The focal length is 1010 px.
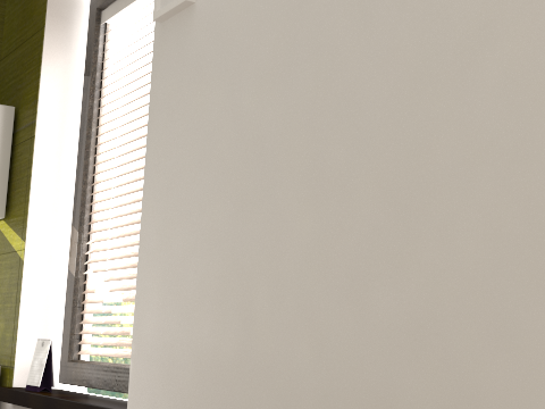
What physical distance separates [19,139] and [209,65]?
1.75m

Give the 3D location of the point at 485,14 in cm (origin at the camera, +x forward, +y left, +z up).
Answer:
(147, -30, 27)

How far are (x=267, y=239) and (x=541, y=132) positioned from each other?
684mm

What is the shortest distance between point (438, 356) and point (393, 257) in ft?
0.61

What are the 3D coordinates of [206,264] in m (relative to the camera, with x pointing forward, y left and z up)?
(2.10, 0.14, -0.12)

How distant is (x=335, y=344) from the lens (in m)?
1.68

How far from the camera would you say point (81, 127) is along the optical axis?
3646 millimetres

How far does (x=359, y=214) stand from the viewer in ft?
5.47

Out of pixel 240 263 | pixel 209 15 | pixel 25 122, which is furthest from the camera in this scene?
pixel 25 122

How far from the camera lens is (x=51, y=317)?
356cm

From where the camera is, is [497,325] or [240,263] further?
[240,263]

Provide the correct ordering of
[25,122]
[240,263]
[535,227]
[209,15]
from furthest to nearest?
[25,122]
[209,15]
[240,263]
[535,227]

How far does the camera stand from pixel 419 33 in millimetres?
1593

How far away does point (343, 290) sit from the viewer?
1679mm

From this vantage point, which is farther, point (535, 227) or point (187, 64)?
point (187, 64)

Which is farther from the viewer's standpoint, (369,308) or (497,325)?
(369,308)

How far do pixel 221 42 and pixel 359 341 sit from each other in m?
0.82

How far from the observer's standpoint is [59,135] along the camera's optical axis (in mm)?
3651

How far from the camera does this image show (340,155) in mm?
1736

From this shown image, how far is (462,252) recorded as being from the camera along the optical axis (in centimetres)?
145

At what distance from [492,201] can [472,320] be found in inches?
6.5

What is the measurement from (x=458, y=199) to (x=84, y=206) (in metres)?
2.28

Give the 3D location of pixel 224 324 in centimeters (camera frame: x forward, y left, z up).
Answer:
(201, 10, -24)
